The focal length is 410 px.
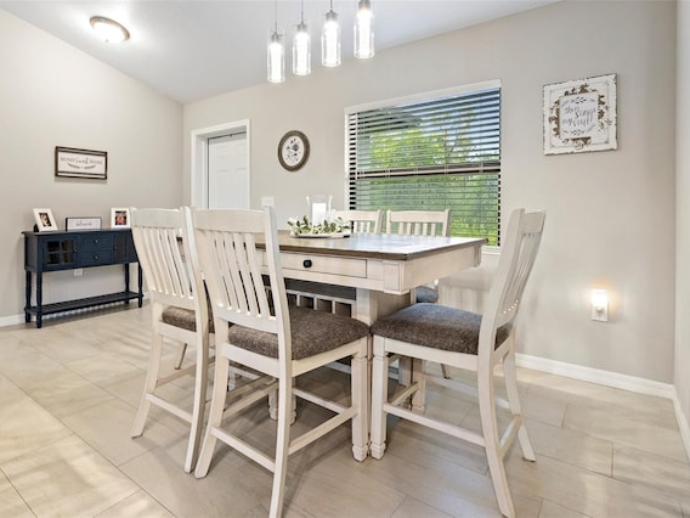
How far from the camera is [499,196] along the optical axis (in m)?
2.84

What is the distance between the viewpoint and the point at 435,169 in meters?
3.11

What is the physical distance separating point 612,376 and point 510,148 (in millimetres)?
1556

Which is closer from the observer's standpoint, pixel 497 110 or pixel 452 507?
pixel 452 507

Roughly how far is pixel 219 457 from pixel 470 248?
145 centimetres

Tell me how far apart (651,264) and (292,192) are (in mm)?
2946

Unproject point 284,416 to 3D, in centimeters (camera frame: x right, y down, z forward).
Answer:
(-20, 52, 138)

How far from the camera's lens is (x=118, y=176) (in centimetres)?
460

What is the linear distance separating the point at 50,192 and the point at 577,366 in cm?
477

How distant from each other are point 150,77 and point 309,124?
2020 mm

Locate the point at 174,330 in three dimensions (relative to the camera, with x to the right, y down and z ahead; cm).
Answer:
(-77, 32, 188)

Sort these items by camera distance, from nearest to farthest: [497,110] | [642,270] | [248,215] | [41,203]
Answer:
[248,215] → [642,270] → [497,110] → [41,203]

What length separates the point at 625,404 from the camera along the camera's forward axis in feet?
7.26

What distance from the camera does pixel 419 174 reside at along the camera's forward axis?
3.21 metres

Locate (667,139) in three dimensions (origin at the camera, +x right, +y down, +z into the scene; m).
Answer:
(1.76, -0.65, 2.21)

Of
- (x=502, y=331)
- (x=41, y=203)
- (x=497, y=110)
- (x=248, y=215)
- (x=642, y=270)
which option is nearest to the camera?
(x=248, y=215)

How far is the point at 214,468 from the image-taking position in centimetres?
168

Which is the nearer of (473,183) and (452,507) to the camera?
(452,507)

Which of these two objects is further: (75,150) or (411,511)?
(75,150)

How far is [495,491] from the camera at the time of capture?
4.88 feet

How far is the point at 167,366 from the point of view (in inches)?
110

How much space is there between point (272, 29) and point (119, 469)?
10.3 ft

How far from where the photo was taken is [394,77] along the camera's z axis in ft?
10.7
